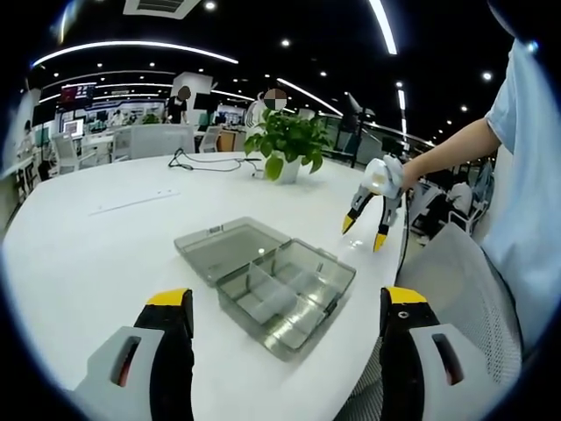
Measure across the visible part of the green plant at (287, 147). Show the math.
Physical size ~ 29.4 cm
Endpoints: (246, 140), (321, 154)
Size in the image = sqrt((321 - 246)**2 + (154 - 140)**2) = 76 px
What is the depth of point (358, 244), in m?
0.416
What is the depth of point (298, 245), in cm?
29.7
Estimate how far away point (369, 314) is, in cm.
22.5
